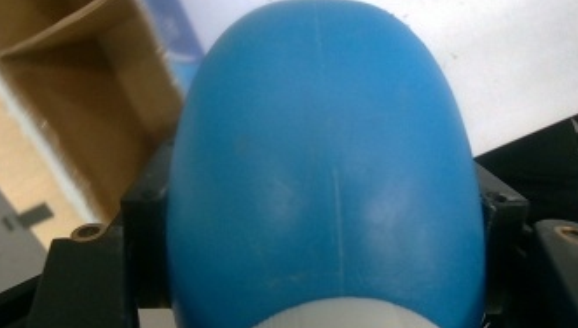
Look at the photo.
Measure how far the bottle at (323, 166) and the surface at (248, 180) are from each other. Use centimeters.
They're about 1.4 cm apart.
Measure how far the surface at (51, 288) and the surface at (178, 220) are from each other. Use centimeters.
They're about 2.4 cm apart.
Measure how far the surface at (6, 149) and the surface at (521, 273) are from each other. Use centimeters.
They're about 50.7 cm apart.
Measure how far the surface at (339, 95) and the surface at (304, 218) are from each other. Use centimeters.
They're about 2.4 cm apart.
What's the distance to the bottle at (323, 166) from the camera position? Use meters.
0.067 m, roughly.
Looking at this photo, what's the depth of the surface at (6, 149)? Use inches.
Maybe 16.5 in.
